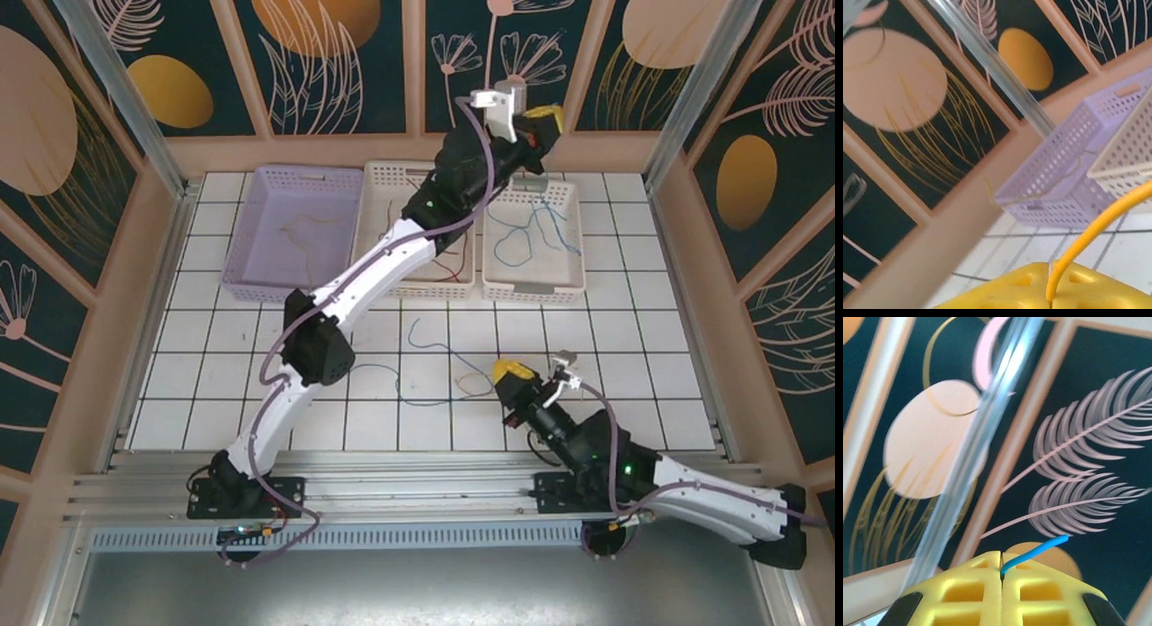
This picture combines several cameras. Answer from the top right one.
**Question:** Estimate the camera's range to pixel (x=1119, y=55). Use m.
**Answer:** 0.745 meters

**Question:** What is the Euclidean distance between pixel (x=1119, y=55) and pixel (x=939, y=78)? Use m.
**Answer:** 0.450 meters

**Question:** How far off is pixel (x=939, y=283) from whoever took this picture? Use m.
**Answer:** 0.817 meters

**Question:** At what distance from the camera does pixel (x=948, y=132) appear? Use m.
**Answer:** 0.912 meters

**Question:** How far does the camera sit from pixel (x=1123, y=233)? Use m.
**Answer:** 0.436 meters

**Question:** Next: pixel (x=939, y=78) or pixel (x=982, y=241), which is closer to the camera?
**Answer:** pixel (x=982, y=241)

**Question:** camera to pixel (x=993, y=50) distance pls
Use m.
**Answer:** 0.982 meters

